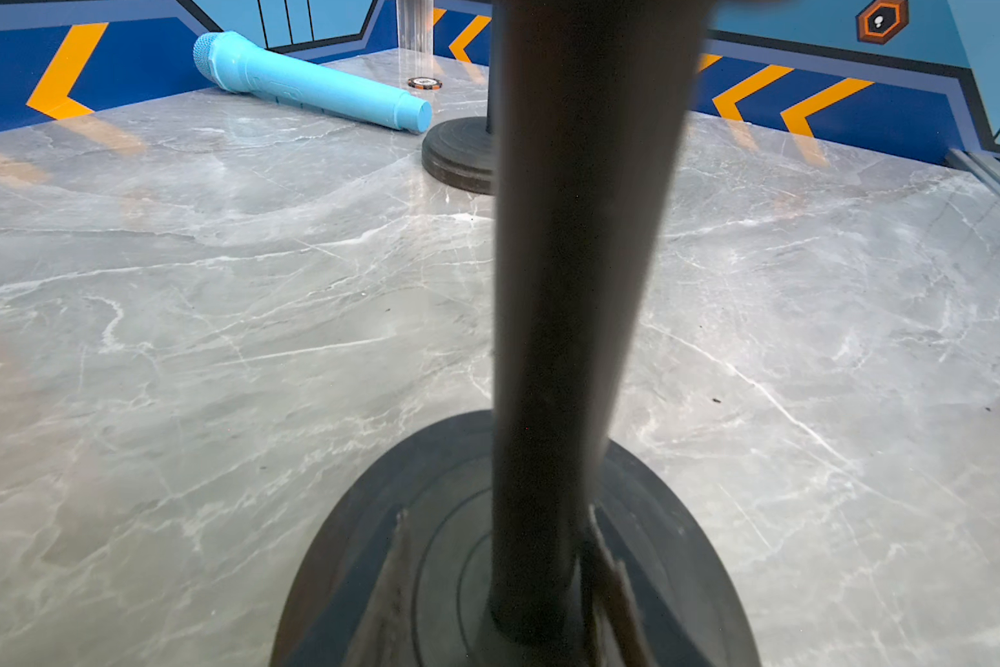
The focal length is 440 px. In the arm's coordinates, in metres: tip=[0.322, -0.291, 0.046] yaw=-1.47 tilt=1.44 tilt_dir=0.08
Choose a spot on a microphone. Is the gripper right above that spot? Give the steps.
Microphone: at (246, 68)
Going straight down, the gripper lands at: (486, 601)
Offset right in the image: about -0.228 m
Offset up in the image: about 0.380 m
Image right, in the arm's axes = (cos(yaw), sin(yaw)) = (cos(-1.47), sin(-1.47)) = (0.101, -0.995)
Image up, in the arm's axes = (-sin(yaw), cos(yaw)) = (0.995, 0.101)
Move = offset right * image right + offset up * image up = -0.228 * (0.101, -0.995) + 0.380 * (0.995, 0.101) = (0.355, 0.265) m
Target = tip + move = (0.322, -0.291) + (0.355, 0.265) = (0.677, -0.026) m
Length of the move = sqrt(0.355^2 + 0.265^2) = 0.443 m
Lined up (within 0.02 m)? 0.443 >= 0.02, so no
